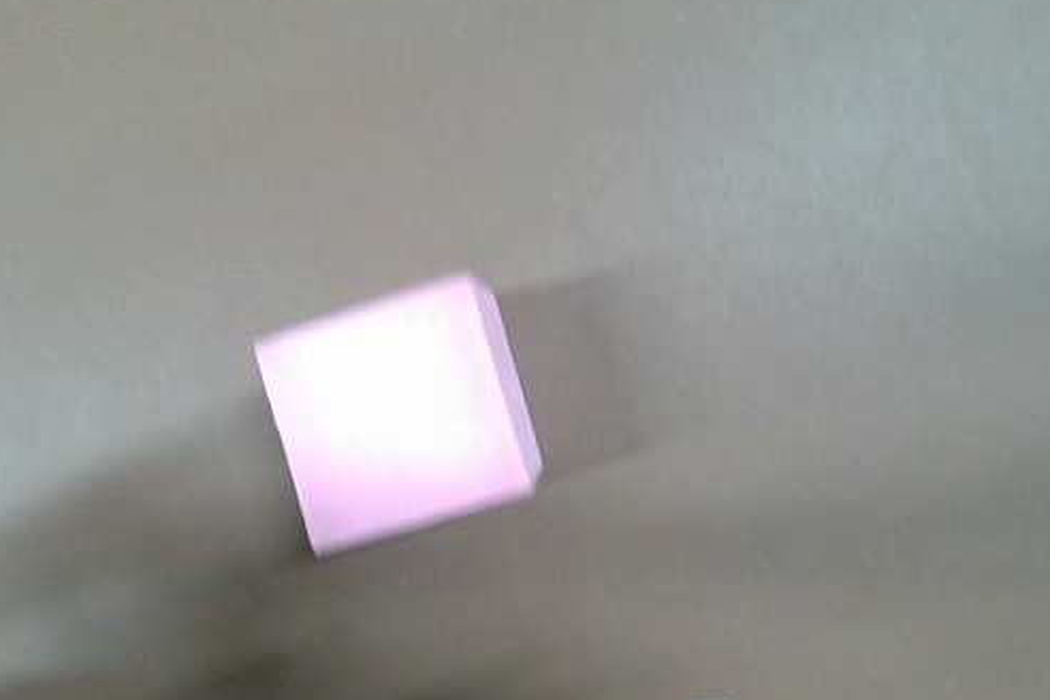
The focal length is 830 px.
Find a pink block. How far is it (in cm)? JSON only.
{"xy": [395, 391], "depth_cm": 21.3}
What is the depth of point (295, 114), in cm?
27.7
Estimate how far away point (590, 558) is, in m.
0.278
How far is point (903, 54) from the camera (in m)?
0.256
